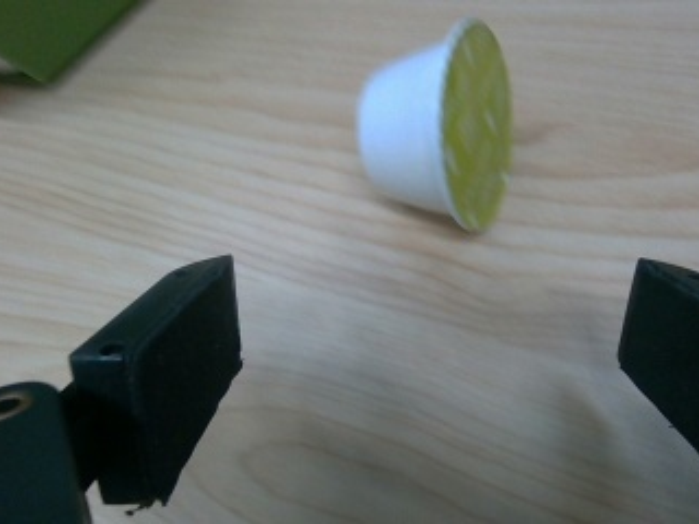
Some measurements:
depth check: the yellow-green lid at x=479, y=125 beyond the point at x=44, y=51? Return a boolean. false
Between the point at x=62, y=293 and the point at x=671, y=433, which is further from where the shot was taken? Answer in a sentence. That would be the point at x=62, y=293.
Camera distance of the point at x=33, y=75? Round it. Tell me briefly. Roughly 20 cm.
whats closer to the camera the point at x=593, y=385 or the point at x=158, y=461
Answer in a sentence. That's the point at x=158, y=461.
What's the camera's distance to the point at x=516, y=413? Round it. Tell me briefly. About 11 cm from the camera.
